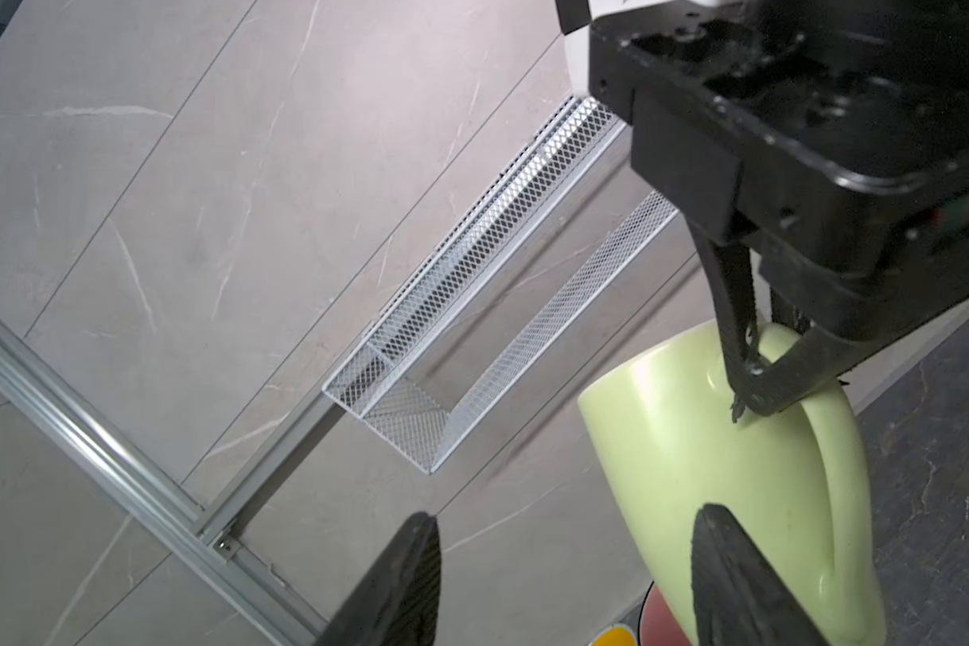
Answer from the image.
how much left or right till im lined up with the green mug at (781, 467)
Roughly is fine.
6 cm to the right

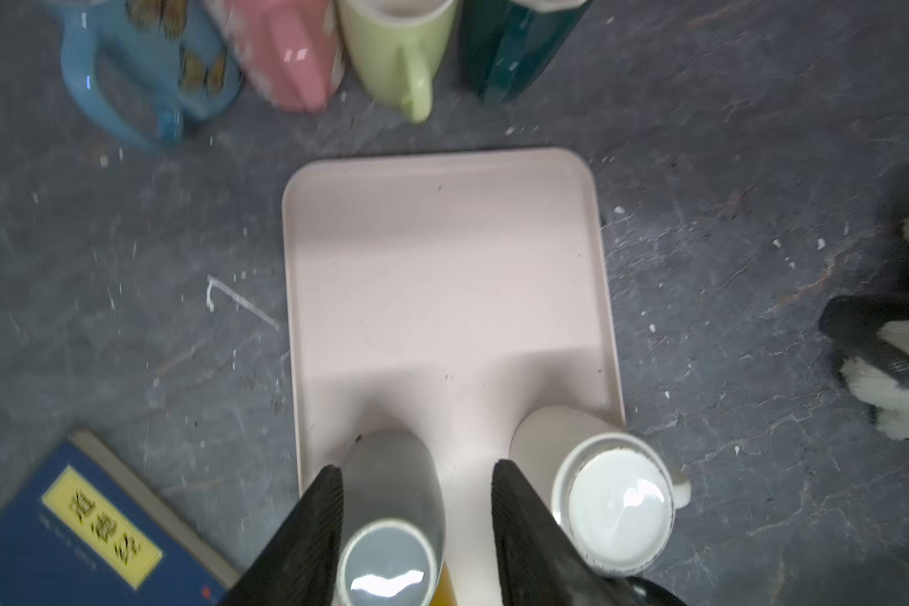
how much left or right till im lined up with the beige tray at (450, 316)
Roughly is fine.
3 cm to the right

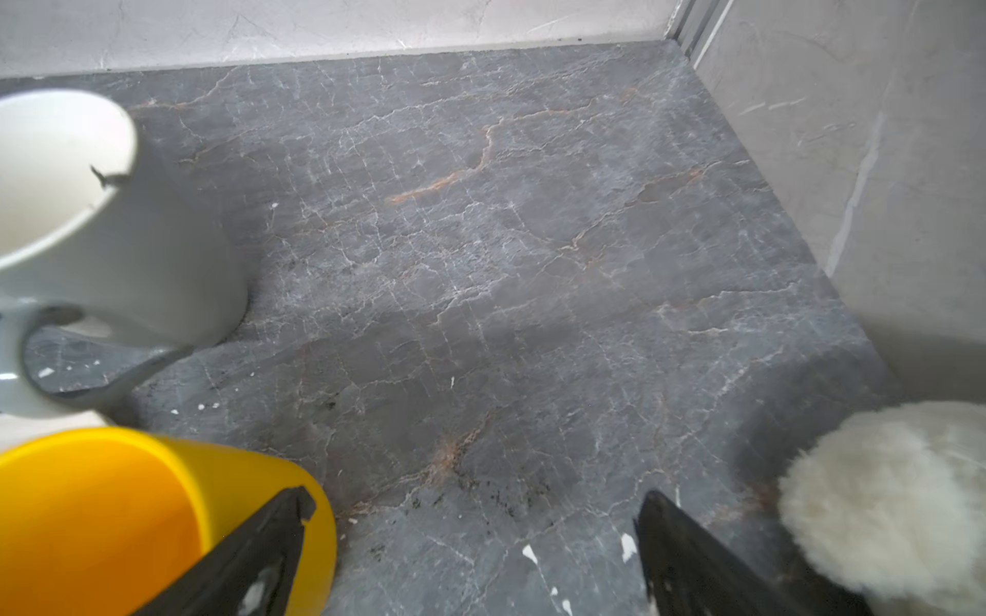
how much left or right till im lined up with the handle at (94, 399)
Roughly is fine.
20 cm to the left

